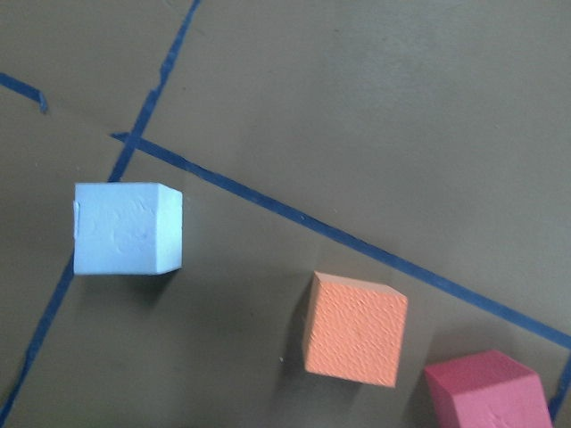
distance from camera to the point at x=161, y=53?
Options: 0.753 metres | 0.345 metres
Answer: 0.345 metres
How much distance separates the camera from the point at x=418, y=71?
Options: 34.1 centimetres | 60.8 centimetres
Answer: 34.1 centimetres
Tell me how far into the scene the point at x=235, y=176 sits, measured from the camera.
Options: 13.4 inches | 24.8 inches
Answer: 13.4 inches
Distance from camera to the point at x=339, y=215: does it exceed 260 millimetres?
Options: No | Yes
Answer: Yes
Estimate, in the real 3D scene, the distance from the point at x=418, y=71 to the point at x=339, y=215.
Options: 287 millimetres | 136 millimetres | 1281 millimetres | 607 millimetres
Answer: 136 millimetres
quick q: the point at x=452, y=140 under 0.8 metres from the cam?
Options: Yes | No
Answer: Yes
